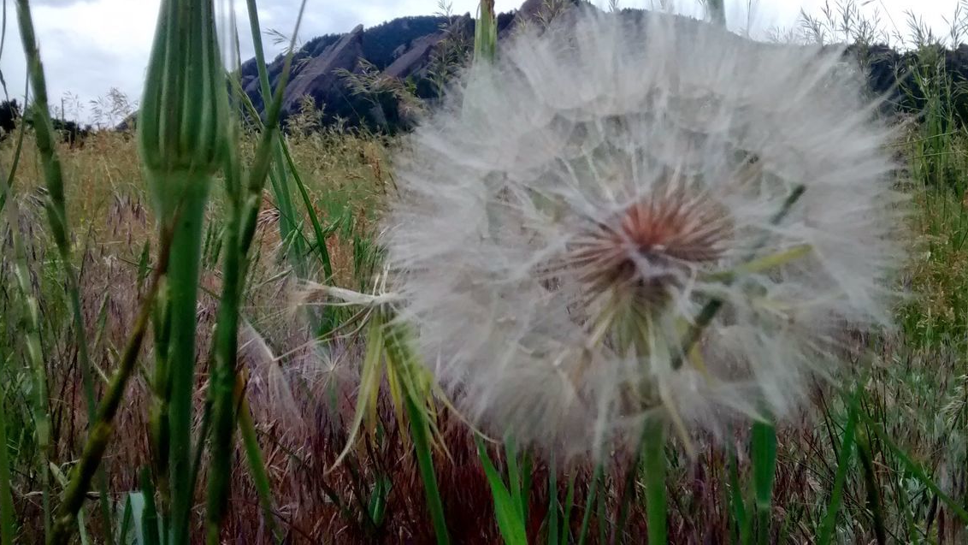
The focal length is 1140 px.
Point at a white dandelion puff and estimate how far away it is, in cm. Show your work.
Position in the image: (643, 228)
Edges: (398, 281), (892, 180)
Span in pixels = sqrt((892 - 398)^2 + (281 - 180)^2) = 504 px
Real span ≈ 9.1 cm
Distance = focal length * real span / span in pixels = 1140 * 9.1 / 504 = 20.6 cm
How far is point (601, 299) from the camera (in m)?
0.197
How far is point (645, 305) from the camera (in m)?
0.193
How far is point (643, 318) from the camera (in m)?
0.193
